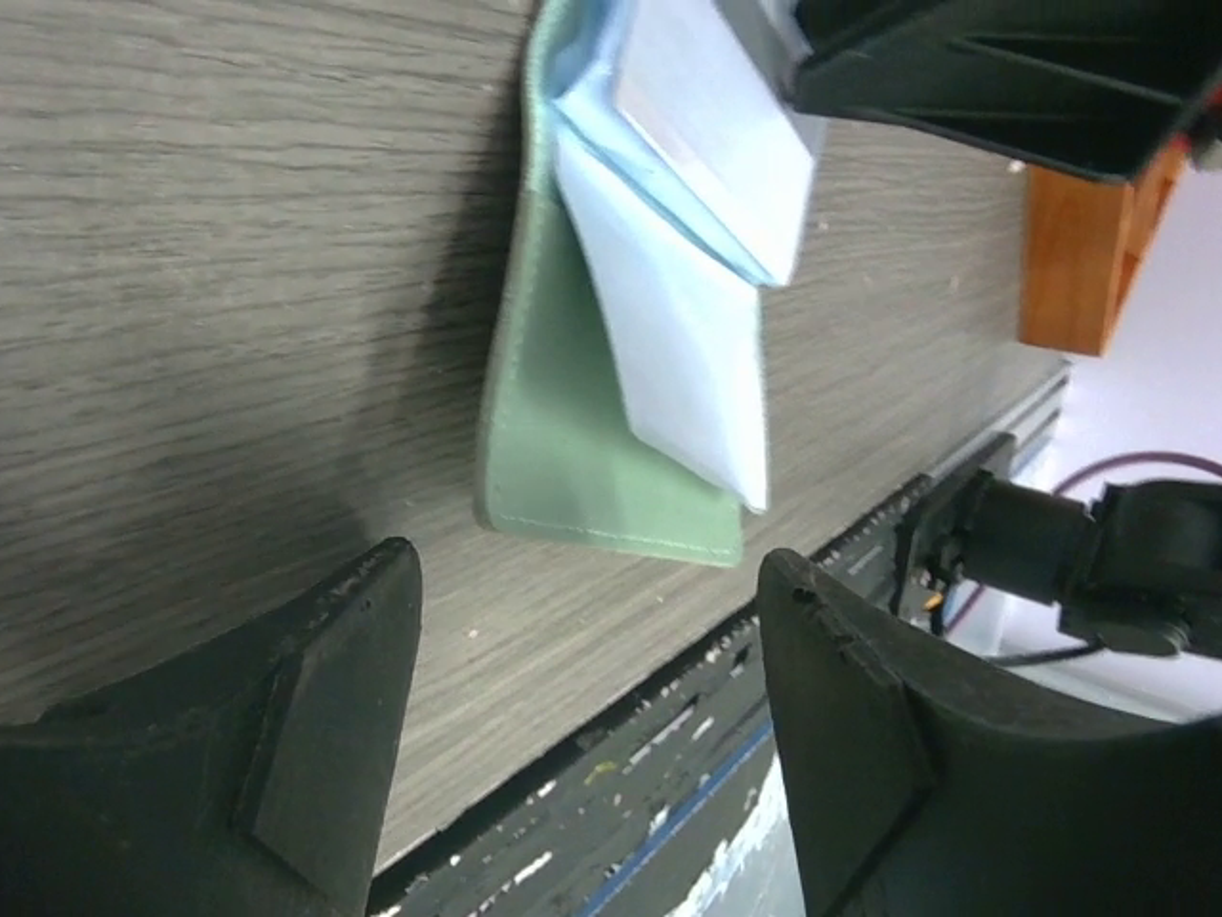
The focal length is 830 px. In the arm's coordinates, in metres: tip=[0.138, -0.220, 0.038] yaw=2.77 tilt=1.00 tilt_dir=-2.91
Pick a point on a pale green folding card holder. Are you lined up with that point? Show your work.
Pale green folding card holder: pixel (579, 486)
Spot straight below the gripper: (467, 517)
Gap right in the picture ≈ 0.009 m
Gap up in the picture ≈ 0.009 m
Picture right, in the arm's axes = (cos(yaw), sin(yaw)) = (cos(2.77), sin(2.77)) = (-0.932, 0.363)
Picture up, in the arm's axes = (-sin(yaw), cos(yaw)) = (-0.363, -0.932)
Move = gap right · picture right + gap up · picture up = 0.009 · (-0.932, 0.363) + 0.009 · (-0.363, -0.932) = (-0.012, -0.005) m
Goal = tip + move = (0.138, -0.220) + (-0.012, -0.005) = (0.126, -0.225) m
Length of the move = √((-0.012)² + (-0.005)²) = 0.013 m
Lined up (within 0.02 m)? 0.013 < 0.02, so yes
